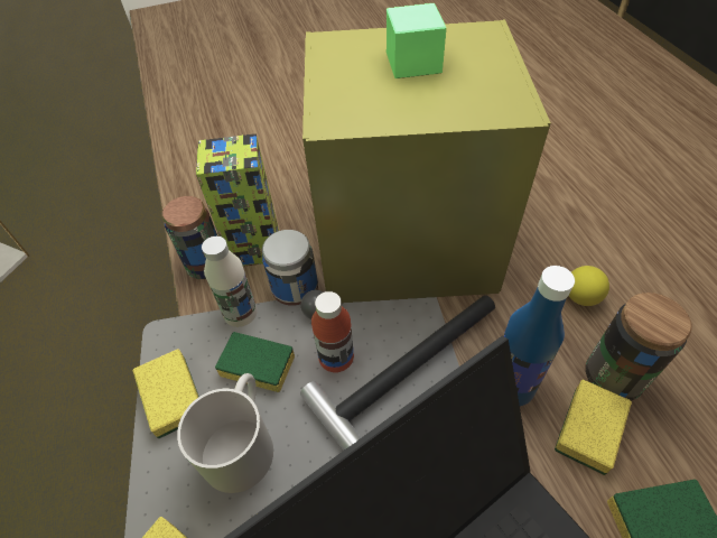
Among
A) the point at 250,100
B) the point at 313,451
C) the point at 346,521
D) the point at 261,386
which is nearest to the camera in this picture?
the point at 346,521

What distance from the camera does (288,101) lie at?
3.578 ft

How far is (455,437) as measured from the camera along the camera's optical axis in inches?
19.97

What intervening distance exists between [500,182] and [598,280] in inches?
9.16

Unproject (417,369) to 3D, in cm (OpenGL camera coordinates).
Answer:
(7.9, -13.4, -70.3)

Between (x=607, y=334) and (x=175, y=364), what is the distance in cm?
54.1

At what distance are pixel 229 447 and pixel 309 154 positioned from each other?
0.37m

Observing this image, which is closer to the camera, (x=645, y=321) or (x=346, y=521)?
(x=346, y=521)

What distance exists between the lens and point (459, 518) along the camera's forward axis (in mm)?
558

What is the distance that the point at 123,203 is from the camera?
226.8 centimetres

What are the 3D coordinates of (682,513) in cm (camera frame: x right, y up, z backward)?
(34.4, -26.0, -55.8)

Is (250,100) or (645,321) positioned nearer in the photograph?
(645,321)

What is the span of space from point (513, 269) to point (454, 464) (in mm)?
367

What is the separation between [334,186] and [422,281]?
221 mm

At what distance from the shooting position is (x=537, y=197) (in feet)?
2.92

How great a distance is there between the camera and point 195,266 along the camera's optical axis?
779 mm

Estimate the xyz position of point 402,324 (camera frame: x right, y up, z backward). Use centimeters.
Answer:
(6.3, -7.9, -74.7)

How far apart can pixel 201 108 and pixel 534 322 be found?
2.757 feet

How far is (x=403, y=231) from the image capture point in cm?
65.6

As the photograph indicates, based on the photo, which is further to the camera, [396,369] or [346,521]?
[396,369]

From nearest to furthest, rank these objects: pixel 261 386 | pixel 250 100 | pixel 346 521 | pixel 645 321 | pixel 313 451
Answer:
pixel 346 521 → pixel 645 321 → pixel 313 451 → pixel 261 386 → pixel 250 100

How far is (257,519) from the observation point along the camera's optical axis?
411mm

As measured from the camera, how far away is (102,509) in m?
1.50
